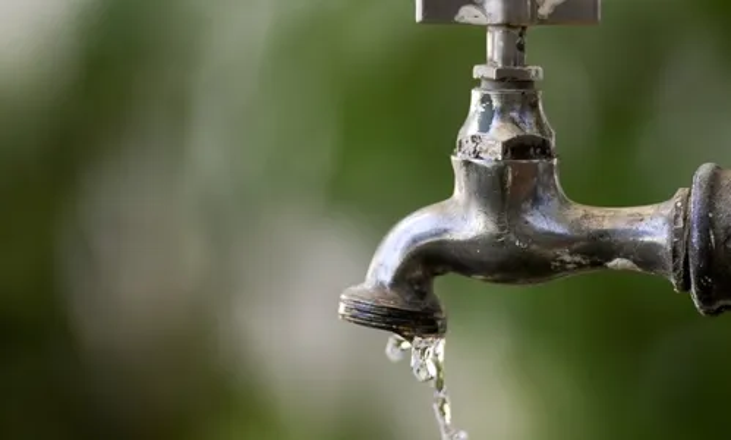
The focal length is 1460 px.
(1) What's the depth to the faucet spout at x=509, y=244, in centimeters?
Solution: ~36.0 cm
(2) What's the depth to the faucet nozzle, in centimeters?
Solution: ~36.7 cm
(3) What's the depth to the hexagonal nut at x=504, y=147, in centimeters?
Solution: ~35.2 cm
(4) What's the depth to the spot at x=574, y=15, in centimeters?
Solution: ~35.8 cm
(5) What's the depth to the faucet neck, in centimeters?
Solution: ~35.3 cm
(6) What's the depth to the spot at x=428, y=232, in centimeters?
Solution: ~36.8 cm
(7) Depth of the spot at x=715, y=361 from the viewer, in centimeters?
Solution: ~48.9 cm
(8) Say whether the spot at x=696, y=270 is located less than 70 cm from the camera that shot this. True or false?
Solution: true
